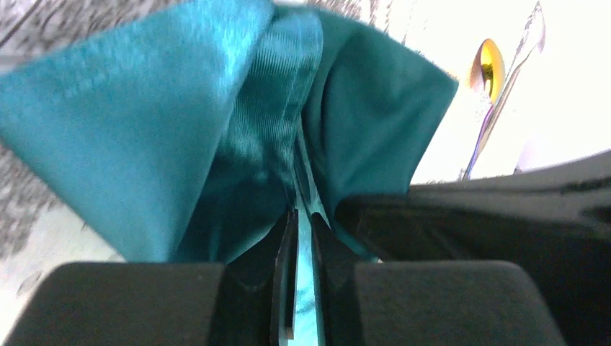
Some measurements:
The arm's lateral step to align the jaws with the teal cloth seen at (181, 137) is 3.5 centimeters left.
